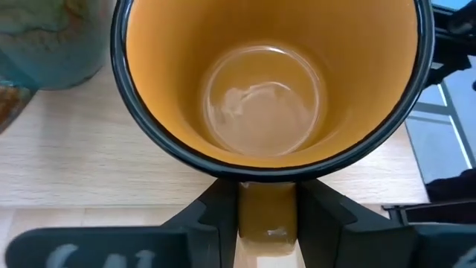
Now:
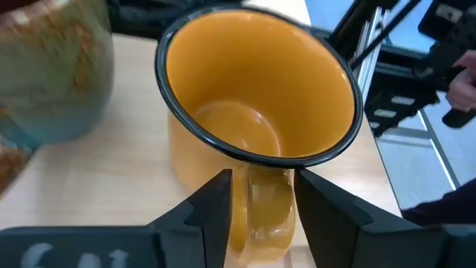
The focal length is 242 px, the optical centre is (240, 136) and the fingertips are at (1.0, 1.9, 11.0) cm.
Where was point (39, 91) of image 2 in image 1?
[25, 13]
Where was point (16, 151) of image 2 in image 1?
[12, 90]
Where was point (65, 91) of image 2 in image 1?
[56, 16]
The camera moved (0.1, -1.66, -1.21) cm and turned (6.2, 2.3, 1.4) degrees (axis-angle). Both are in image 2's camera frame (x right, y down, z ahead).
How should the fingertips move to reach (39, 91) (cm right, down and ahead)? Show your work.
In image 1: (25, 13)
Lens distortion: small
Without the rotation = (25, 13) rotated by (-6.2, -2.3, -1.4) degrees = (15, 46)
Disparity in y = 46 - 91 = -45 px
Pixels from centre = 46 - 136 = -90 px
Depth = (focal length × move down - pixels from centre × move ahead) / disparity = (242 × (-1.66) - (-90) × (-1.21)) / (-45) = (-401.72 - 108.9) / (-45) = -510.62 / (-45) = 11.3 cm
Right of the camera = (x - centre x) × depth / focal length = (39 - 240) × 11.3 / 242 = -9.4 cm
Down from the camera = (y - centre y) × depth / focal length = (91 - 136) × 11.3 / 242 = -2.1 cm
From the fingertips = (right, down, depth) - fingertips = (-9.4, -2.1, 11.3) - (1.0, 1.9, 11.0) = (-10.4, -4.0, 0.3) cm
Between the fingers? no
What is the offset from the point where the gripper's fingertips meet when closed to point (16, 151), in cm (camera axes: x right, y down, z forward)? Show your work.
In image 1: (12, 90)
Lens distortion: small
Without the rotation = (12, 90) rotated by (-6.2, -2.3, -1.4) degrees = (-5, 121)
Disparity in y = 121 - 151 = -30 px
Pixels from centre = 121 - 136 = -15 px
Depth = (focal length × move down - pixels from centre × move ahead) / disparity = (242 × (-1.66) - (-15) × (-1.21)) / (-30) = (-401.72 - 18.15) / (-30) = -419.87 / (-30) = 14.0 cm
Right of the camera = (x - centre x) × depth / focal length = (16 - 240) × 14.0 / 242 = -13.0 cm
Down from the camera = (y - centre y) × depth / focal length = (151 - 136) × 14.0 / 242 = 0.9 cm
From the fingertips = (right, down, depth) - fingertips = (-13.0, 0.9, 14.0) - (1.0, 1.9, 11.0) = (-14.0, -1.0, 3.0) cm
Between the fingers? no
